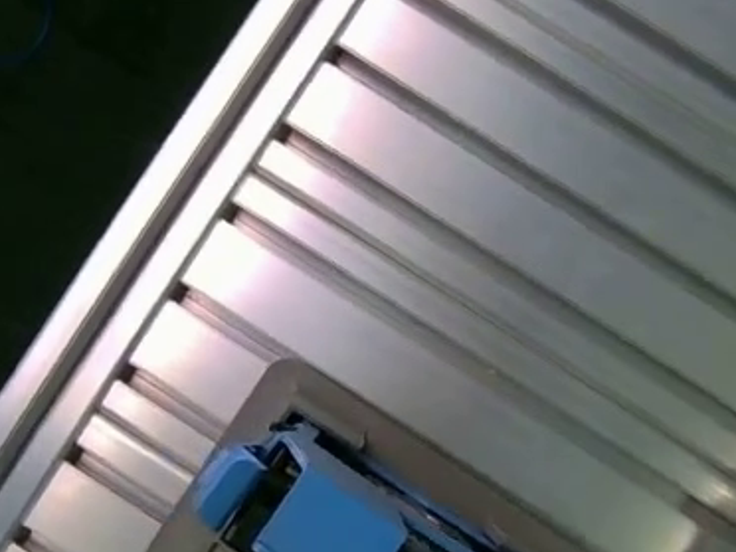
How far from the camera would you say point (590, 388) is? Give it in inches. Roughly 12.7 inches.
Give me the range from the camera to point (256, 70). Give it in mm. The depth is 340 millimetres.
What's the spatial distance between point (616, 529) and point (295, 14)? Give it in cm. Roughly 25.4 centimetres in a straight line.
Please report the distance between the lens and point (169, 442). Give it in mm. About 318 millimetres from the camera.
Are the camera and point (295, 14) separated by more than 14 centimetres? yes
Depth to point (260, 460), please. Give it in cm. Point (260, 460) sits about 16.5 centimetres away.
